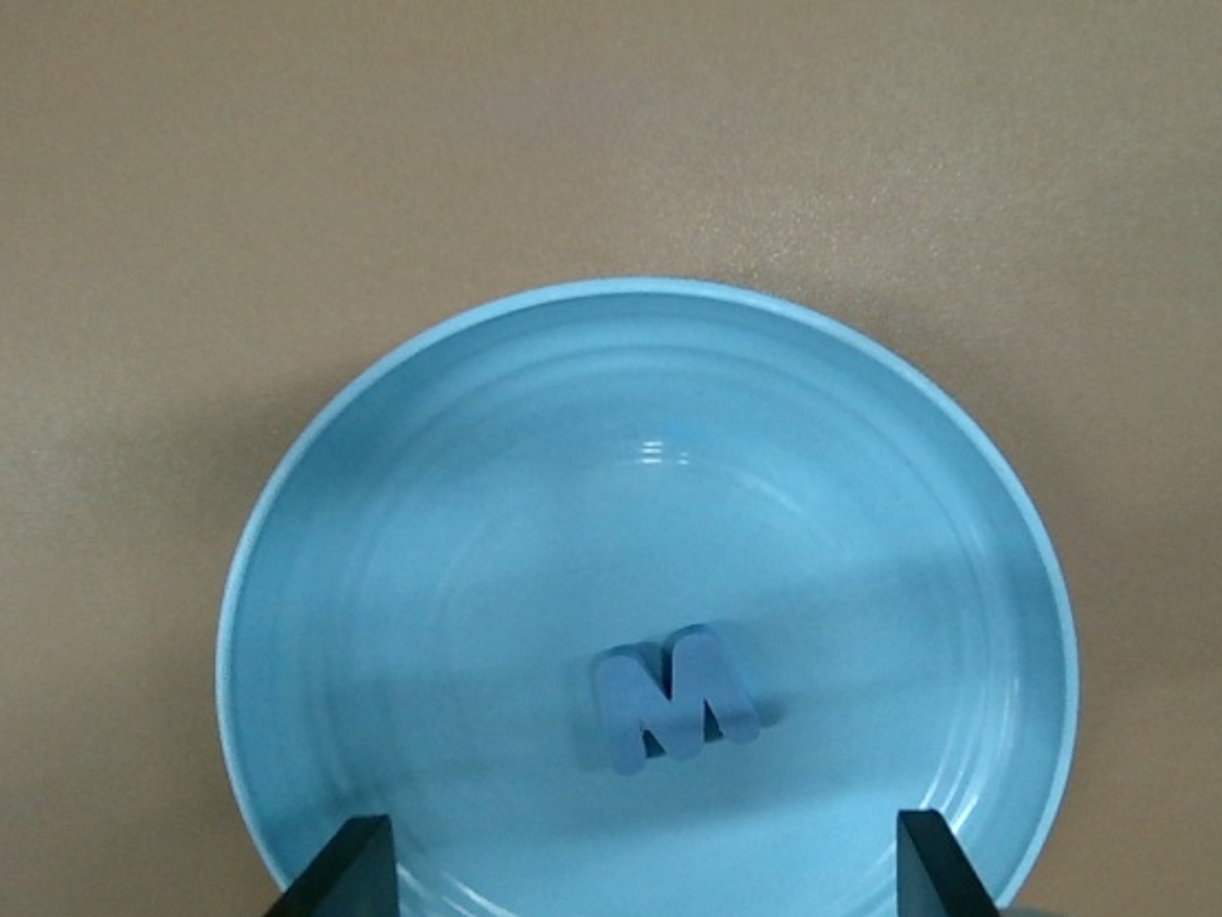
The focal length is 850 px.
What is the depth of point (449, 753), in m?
0.216
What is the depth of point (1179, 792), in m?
0.222
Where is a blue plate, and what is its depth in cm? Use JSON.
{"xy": [436, 555], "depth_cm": 20.6}
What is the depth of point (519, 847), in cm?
22.1
